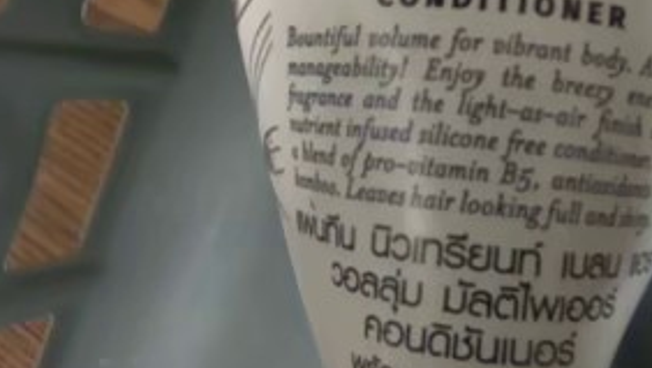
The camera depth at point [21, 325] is 0.121 metres.
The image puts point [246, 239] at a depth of 0.114 metres.
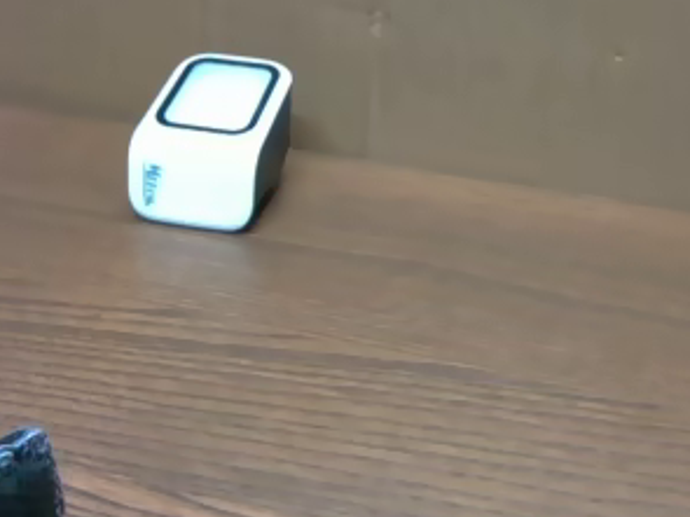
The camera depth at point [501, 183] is 0.622 metres.
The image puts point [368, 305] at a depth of 0.461 metres.
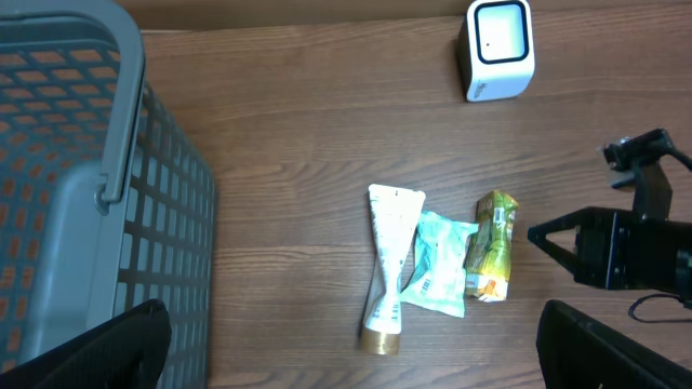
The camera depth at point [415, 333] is 0.457 metres.
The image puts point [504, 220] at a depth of 0.436 metres.
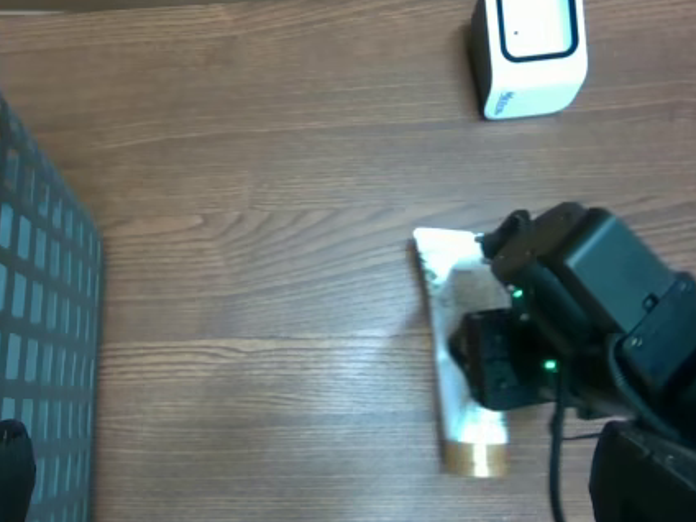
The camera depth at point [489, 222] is 0.526 metres.
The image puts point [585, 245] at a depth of 0.261 metres.
